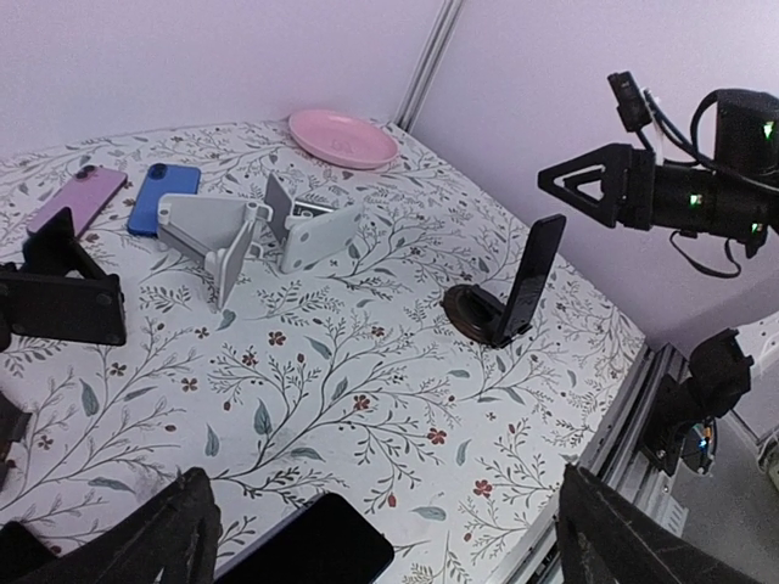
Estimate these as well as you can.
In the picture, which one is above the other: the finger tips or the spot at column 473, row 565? The finger tips appear above the spot at column 473, row 565 in the picture.
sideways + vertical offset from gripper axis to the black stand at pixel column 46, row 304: It's 262 millimetres to the left and 32 millimetres down in the gripper's frame.
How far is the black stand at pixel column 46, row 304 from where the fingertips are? Looks like 306 millimetres.
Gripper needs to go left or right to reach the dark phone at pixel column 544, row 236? Hmm, right.
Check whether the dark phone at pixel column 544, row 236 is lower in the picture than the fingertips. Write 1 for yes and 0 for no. 0.
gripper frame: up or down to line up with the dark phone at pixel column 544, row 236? For pointing at the dark phone at pixel column 544, row 236, the required vertical shift in the end effector's frame is down.
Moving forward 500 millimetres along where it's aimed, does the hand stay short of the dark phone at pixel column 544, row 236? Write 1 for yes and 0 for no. 0
